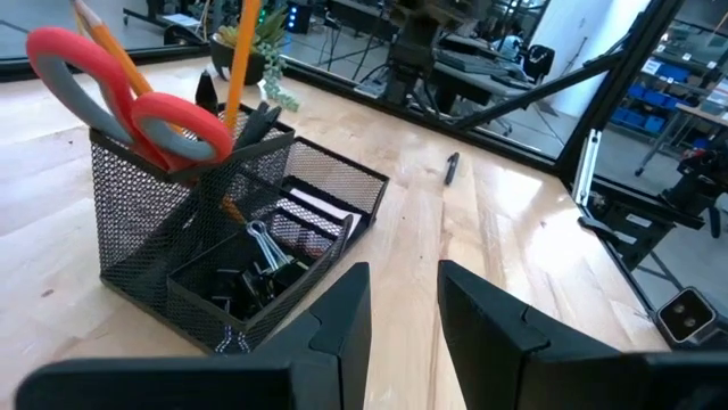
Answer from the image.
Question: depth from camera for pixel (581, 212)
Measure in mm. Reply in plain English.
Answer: In camera coordinates, pixel (581, 212) has a depth of 581mm.

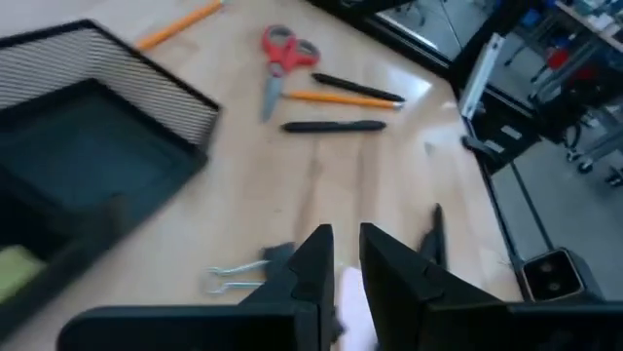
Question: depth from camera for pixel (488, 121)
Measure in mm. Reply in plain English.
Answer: In camera coordinates, pixel (488, 121) has a depth of 620mm.

